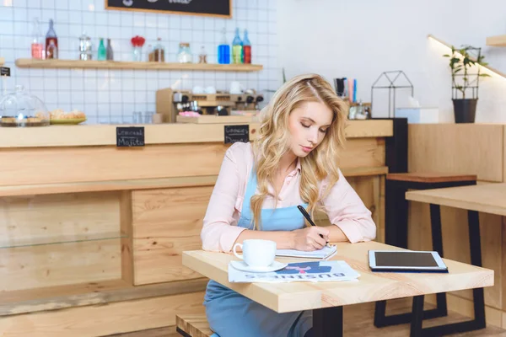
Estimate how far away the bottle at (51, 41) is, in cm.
529.7
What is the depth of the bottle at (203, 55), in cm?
588.7
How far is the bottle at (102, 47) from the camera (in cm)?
549.2
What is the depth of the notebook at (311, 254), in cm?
204.5
